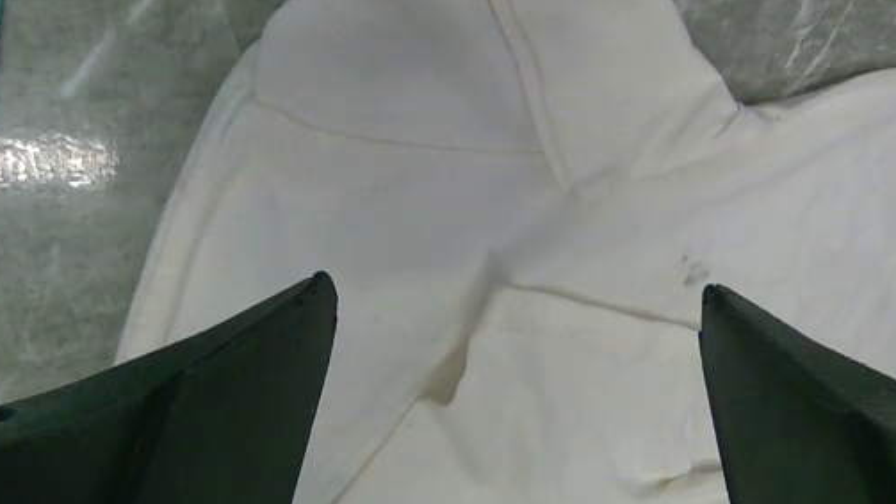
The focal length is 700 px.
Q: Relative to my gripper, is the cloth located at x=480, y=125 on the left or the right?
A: I'd say left.
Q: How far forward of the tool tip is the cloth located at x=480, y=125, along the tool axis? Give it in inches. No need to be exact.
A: 5 in forward.
